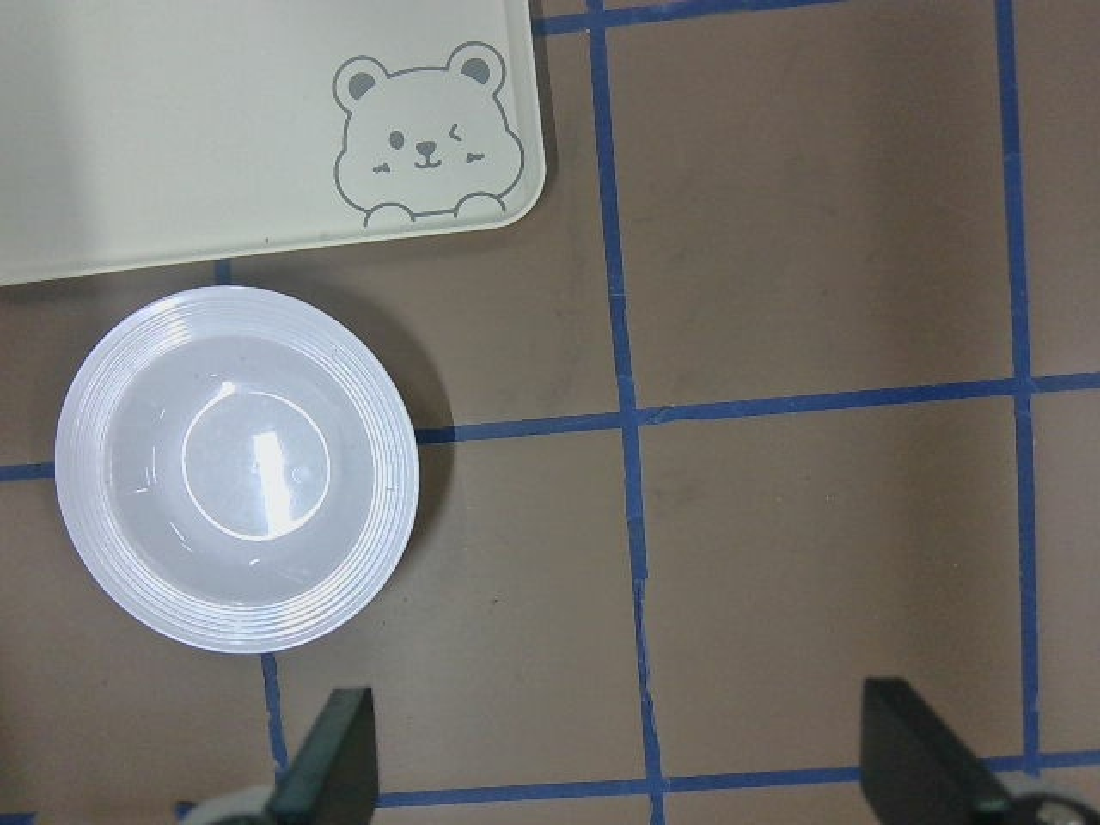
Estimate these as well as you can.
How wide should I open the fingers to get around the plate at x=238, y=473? About 22 cm
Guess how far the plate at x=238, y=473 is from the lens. About 51 cm
